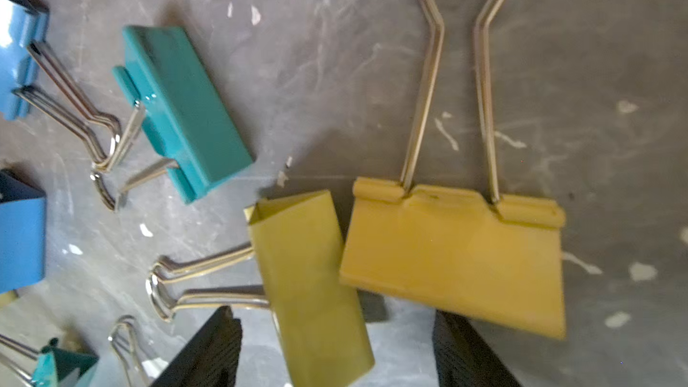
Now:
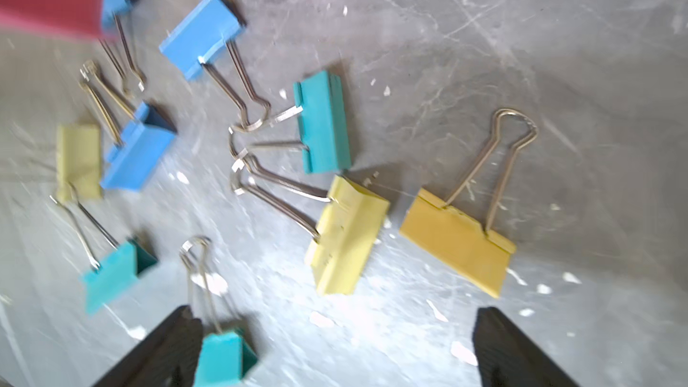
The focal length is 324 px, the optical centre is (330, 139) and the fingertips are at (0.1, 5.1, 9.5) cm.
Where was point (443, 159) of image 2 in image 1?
[381, 95]
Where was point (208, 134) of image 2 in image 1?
[75, 184]
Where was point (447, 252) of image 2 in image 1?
[441, 279]
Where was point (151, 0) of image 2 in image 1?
out of view
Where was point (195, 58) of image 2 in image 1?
[1, 88]
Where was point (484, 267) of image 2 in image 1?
[517, 276]
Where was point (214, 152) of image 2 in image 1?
[90, 204]
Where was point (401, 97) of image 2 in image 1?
[280, 15]
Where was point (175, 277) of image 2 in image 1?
[119, 371]
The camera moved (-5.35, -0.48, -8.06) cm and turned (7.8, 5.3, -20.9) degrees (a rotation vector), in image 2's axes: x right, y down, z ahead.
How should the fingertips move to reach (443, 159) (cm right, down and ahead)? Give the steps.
In image 1: (381, 95)
Lens distortion: small
Without the rotation = (381, 95) rotated by (-7.8, -5.3, 20.9) degrees = (355, 154)
Disparity in x = 355 − 443 = -88 px
Pixels from centre = 355 − 330 = 25 px
Depth = (focal length × move right − pixels from centre × move ahead) ÷ disparity = (324 × (-5.35) − 25 × (-8.06)) ÷ (-88) = (-1733.4 − (-201.5)) ÷ (-88) = -1531.9 ÷ (-88) = 17.4 cm
Right of the camera = (x − centre x) × depth ÷ focal length = (443 − 330) × 17.4 ÷ 324 = 6.1 cm
Down from the camera = (y − centre y) × depth ÷ focal length = (159 − 139) × 17.4 ÷ 324 = 1.1 cm
From the fingertips = (right, down, depth) − fingertips = (6.1, 1.1, 17.4) − (0.1, 5.1, 9.5) = (6.0, -4.0, 7.9) cm
Between the fingers? no
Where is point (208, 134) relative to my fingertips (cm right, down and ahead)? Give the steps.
In image 1: (75, 184)
Lens distortion: small
Without the rotation = (75, 184) rotated by (-7.8, -5.3, 20.9) degrees = (13, 125)
Disparity in x = 13 − 208 = -195 px
Pixels from centre = 13 − 330 = -317 px
Depth = (focal length × move right − pixels from centre × move ahead) ÷ disparity = (324 × (-5.35) − (-317) × (-8.06)) ÷ (-195) = (-1733.4 − 2555.02) ÷ (-195) = -4288.42 ÷ (-195) = 22.0 cm
Right of the camera = (x − centre x) × depth ÷ focal length = (208 − 330) × 22.0 ÷ 324 = -8.3 cm
Down from the camera = (y − centre y) × depth ÷ focal length = (134 − 139) × 22.0 ÷ 324 = -0.3 cm
From the fingertips = (right, down, depth) − fingertips = (-8.3, -0.3, 22.0) − (0.1, 5.1, 9.5) = (-8.4, -5.4, 12.5) cm
Between the fingers? no
